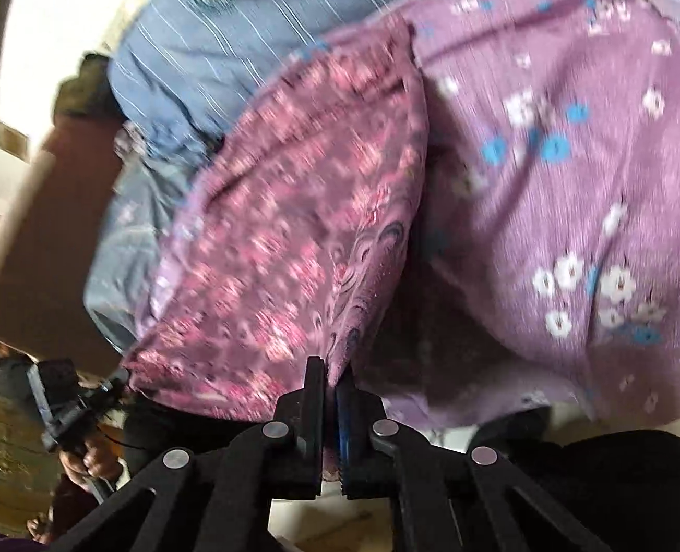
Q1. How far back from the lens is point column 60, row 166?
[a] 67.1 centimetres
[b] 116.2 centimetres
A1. a

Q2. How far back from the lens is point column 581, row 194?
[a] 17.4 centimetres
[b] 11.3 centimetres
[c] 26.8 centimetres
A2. a

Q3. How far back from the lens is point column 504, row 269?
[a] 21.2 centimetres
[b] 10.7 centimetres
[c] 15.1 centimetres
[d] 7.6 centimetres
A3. a

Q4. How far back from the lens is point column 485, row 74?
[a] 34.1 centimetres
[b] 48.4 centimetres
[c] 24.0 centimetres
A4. c

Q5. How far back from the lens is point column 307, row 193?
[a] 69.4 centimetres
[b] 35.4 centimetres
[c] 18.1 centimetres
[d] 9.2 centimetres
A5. b

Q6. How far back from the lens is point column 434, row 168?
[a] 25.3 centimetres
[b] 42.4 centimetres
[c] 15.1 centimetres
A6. a

